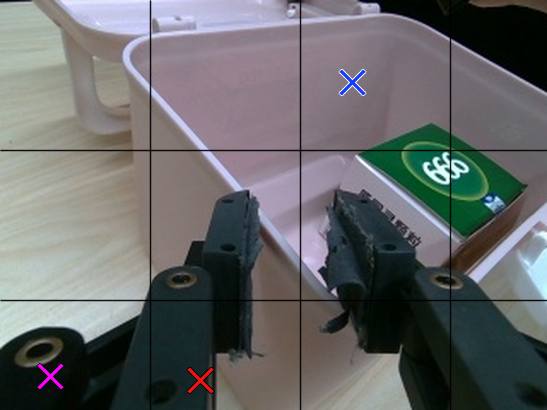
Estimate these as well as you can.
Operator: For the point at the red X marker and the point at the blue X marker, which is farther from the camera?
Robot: the point at the blue X marker
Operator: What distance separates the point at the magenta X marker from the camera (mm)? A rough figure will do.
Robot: about 50 millimetres
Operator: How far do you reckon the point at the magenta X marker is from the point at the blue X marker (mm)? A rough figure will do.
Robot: about 274 millimetres
